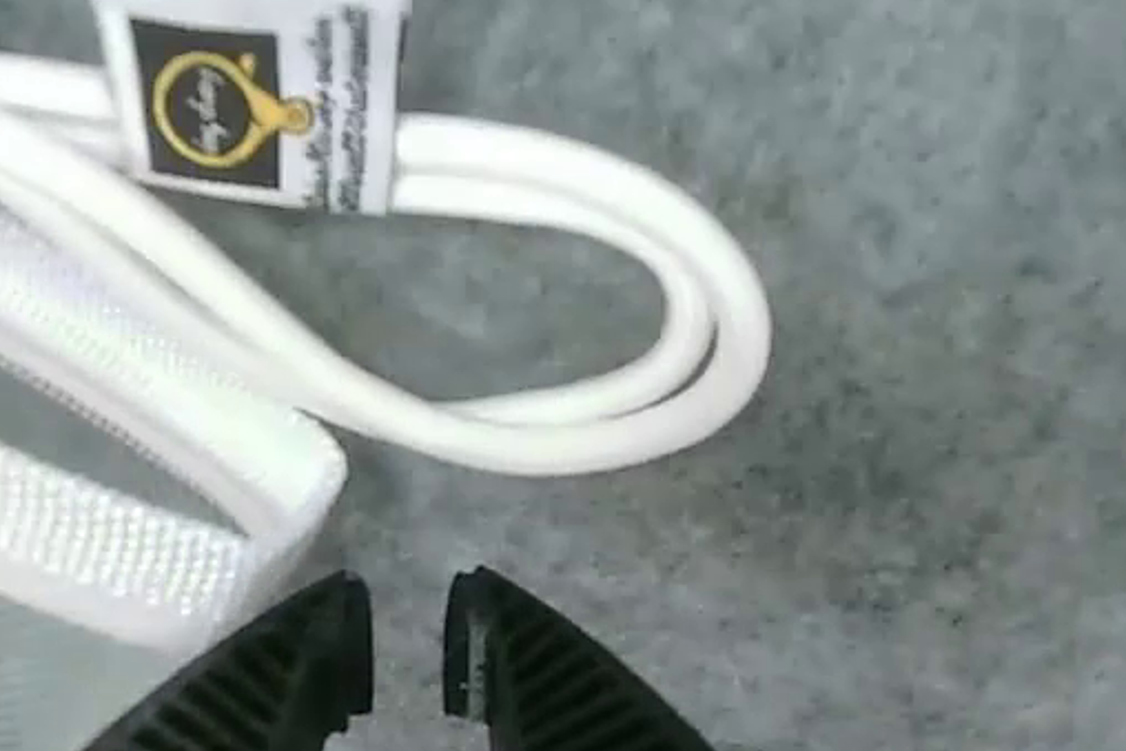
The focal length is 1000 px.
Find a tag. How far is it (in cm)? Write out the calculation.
Position in the image: (253, 69)
Edge pixels: (109, 69), (394, 93)
Size in pixels = sqrt((394 - 109)**2 + (93 - 69)**2) = 286 px
Physical size ~ 3.0 cm
Depth = focal length * physical size / size in pixels = 1000 * 3.0 / 286 = 10.5 cm
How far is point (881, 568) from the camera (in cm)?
14.1
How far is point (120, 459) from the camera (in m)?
0.132
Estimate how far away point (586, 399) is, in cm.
13.0
